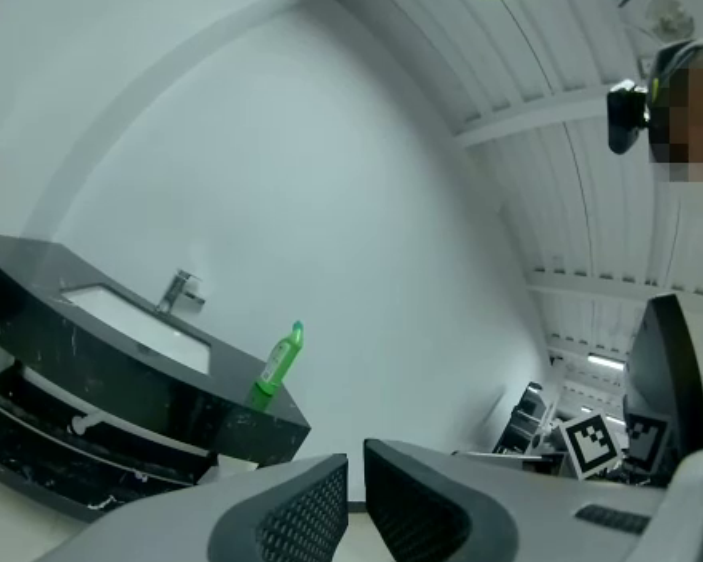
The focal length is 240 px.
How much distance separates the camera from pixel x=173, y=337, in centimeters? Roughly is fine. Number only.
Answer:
64
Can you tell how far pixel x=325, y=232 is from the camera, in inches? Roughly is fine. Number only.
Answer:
44
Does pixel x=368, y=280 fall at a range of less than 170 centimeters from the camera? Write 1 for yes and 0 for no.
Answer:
1
